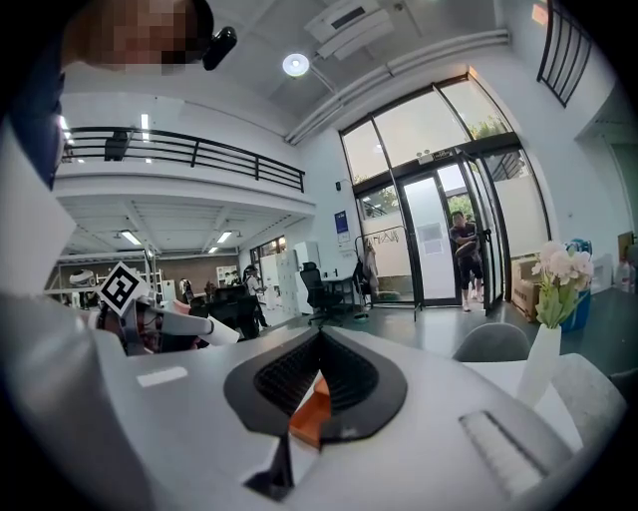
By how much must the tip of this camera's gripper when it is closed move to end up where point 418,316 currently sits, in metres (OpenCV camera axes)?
(1.501, 0.933, 1.855)

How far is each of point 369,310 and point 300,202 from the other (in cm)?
265.8

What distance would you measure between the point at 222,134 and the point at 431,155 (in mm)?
3878

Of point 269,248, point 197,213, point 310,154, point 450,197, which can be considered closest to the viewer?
point 450,197

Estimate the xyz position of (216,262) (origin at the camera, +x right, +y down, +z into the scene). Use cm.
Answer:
(-369.6, 37.4, 473.4)

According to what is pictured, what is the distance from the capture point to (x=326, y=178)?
319.1 centimetres

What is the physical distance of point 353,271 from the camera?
2867mm

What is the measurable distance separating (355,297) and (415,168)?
2627mm

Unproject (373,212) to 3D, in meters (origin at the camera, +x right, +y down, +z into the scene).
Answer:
(1.040, -0.796, 2.815)

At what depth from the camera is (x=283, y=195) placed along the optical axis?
2.817m

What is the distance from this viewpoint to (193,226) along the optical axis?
305.6 centimetres

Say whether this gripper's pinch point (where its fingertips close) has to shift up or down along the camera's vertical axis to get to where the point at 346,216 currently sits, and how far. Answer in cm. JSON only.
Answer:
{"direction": "up", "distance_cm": 77.7}

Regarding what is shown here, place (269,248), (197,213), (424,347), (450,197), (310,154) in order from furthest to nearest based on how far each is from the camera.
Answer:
(269,248) → (310,154) → (197,213) → (450,197) → (424,347)

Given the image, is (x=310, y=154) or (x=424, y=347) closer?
(x=424, y=347)

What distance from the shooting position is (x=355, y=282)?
2631 mm

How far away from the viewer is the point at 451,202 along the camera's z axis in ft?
6.069

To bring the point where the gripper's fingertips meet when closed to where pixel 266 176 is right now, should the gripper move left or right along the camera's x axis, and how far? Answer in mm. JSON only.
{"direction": "left", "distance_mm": 1124}

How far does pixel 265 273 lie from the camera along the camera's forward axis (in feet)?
15.503

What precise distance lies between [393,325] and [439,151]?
2.869 metres

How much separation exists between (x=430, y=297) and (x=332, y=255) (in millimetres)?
2037

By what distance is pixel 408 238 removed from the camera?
7.740 feet

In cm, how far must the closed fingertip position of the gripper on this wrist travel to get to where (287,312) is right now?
375.0

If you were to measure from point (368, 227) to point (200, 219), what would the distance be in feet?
12.125

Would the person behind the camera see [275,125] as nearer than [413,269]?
No

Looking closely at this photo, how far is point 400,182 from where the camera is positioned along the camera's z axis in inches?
94.02

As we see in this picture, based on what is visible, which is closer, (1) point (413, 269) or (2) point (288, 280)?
(1) point (413, 269)

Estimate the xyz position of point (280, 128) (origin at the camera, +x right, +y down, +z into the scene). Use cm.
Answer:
(-101.9, -317.4, 313.0)
